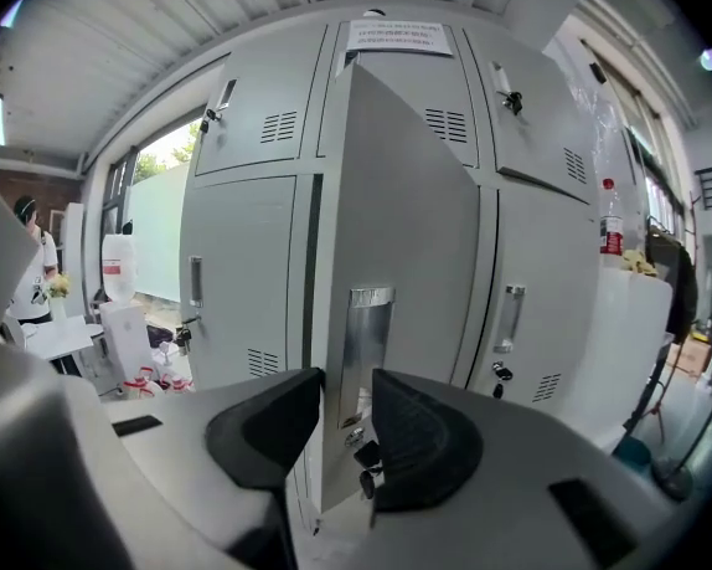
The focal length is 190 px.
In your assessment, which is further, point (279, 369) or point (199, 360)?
point (199, 360)

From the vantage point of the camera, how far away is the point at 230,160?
0.921 feet

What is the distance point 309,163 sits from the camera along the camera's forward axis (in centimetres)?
26.7

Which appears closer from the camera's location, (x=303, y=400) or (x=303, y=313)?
(x=303, y=400)

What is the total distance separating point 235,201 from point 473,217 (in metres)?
0.401

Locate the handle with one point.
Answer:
[367,333]

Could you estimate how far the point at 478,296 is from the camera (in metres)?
0.262

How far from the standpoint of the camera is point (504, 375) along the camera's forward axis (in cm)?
24.1

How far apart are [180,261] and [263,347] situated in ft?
0.919

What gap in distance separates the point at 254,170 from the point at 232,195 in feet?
0.210

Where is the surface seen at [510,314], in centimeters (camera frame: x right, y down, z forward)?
(25.0, 5.0, 25.7)

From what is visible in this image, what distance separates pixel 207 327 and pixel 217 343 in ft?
0.136

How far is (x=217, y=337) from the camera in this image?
33.3 cm

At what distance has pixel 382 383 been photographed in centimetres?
9.1

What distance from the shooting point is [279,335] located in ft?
1.025

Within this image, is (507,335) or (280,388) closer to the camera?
(280,388)

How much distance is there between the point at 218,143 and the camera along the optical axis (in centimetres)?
27.9

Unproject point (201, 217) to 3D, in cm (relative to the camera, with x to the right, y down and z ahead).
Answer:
(-31.8, -13.7, 30.3)
